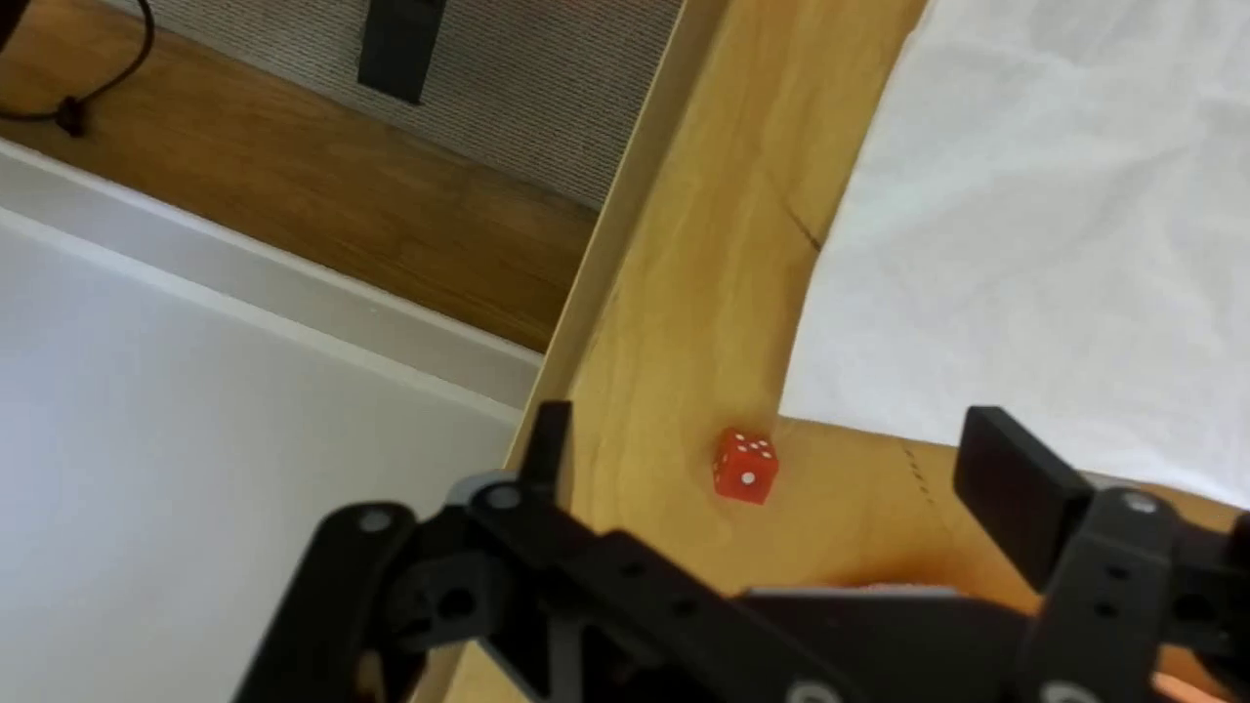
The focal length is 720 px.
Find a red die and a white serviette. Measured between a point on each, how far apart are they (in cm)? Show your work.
Red die: pixel (745, 468), depth: about 21.0 cm
White serviette: pixel (1025, 255), depth: about 19.7 cm
Offset in the image plane: about 9.6 cm
Depth offset = 21.0 - 19.7 = 1.3 cm
Straight-line distance = sqrt(offset in the image plane^2 + depth offset^2) = sqrt(9.6^2 + 1.3^2) = 9.7 cm
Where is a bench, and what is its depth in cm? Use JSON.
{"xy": [698, 303], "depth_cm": 20.6}
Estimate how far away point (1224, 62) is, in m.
0.178
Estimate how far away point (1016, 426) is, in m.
0.143
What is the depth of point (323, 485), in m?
0.761
